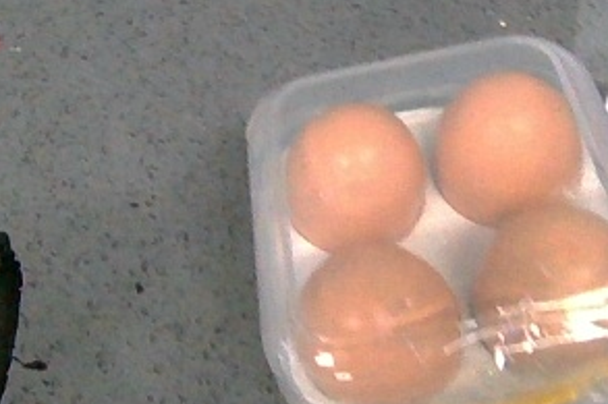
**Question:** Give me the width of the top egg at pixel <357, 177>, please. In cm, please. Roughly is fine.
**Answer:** I'd say 4 centimeters.

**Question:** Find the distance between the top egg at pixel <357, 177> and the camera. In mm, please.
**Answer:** Estimated at 222 millimeters.

